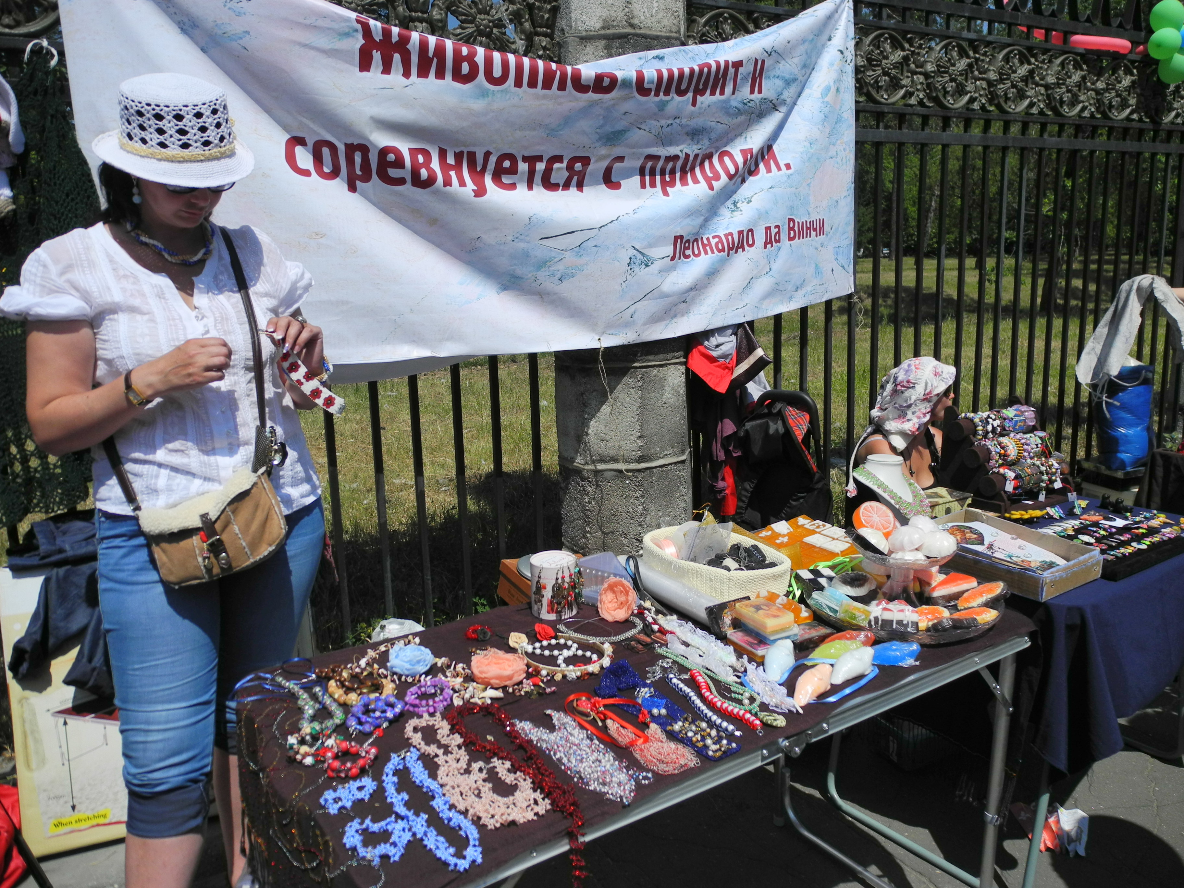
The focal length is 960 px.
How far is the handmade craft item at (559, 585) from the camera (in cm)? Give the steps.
Edge pixels: (556, 550), (556, 619)
Physical span ≈ 13.1 cm
Span in the image = 619 − 550 = 69 px
Distance = focal length × physical span / span in the image = 960 × 13.1 / 69 = 182.3 cm
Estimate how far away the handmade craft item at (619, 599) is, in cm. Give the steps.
Edge pixels: (617, 577), (617, 621)
Physical span ≈ 8.2 cm
Span in the image = 621 − 577 = 44 px
Distance = focal length × physical span / span in the image = 960 × 8.2 / 44 = 178.9 cm
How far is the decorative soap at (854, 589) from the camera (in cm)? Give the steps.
Edge pixels: (838, 575), (877, 598)
Physical span ≈ 8.5 cm
Span in the image = √((877 − 838)² + (598 − 575)²) = 45 px
Distance = focal length × physical span / span in the image = 960 × 8.5 / 45 = 181.3 cm
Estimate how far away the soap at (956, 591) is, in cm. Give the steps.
Edge pixels: (931, 602), (972, 576)
Physical span ≈ 8.9 cm
Span in the image = √((972 − 931)² + (602 − 576)²) = 49 px
Distance = focal length × physical span / span in the image = 960 × 8.9 / 49 = 174.4 cm
